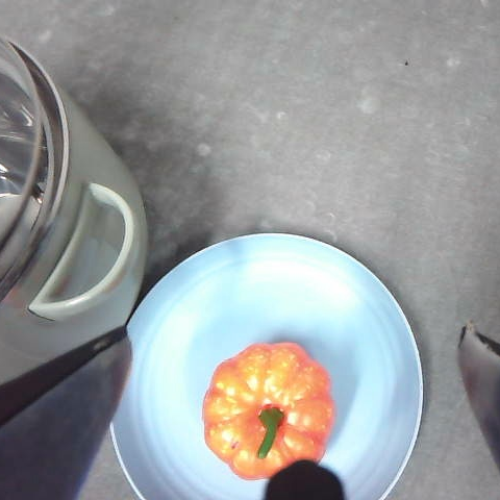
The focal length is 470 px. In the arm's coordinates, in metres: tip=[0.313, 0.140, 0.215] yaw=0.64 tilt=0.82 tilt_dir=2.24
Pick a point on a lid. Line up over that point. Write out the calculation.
Lid: pixel (0, 146)
Spot straight below the gripper: (301, 407)
Offset right in the image ≈ -0.218 m
Offset up in the image ≈ 0.178 m
Image right, in the arm's axes = (cos(yaw), sin(yaw)) = (cos(0.64), sin(0.64)) = (0.802, 0.597)
Image up, in the arm's axes = (-sin(yaw), cos(yaw)) = (-0.597, 0.802)
Move = offset right * image right + offset up * image up = -0.218 * (0.802, 0.597) + 0.178 * (-0.597, 0.802) = (-0.281, 0.013) m
Target = tip + move = (0.313, 0.140) + (-0.281, 0.013) = (0.032, 0.153) m
Length of the move = sqrt((-0.281)^2 + 0.013^2) = 0.281 m
Lined up to begin with (within 0.02 m)? 0.281 >= 0.02, so no
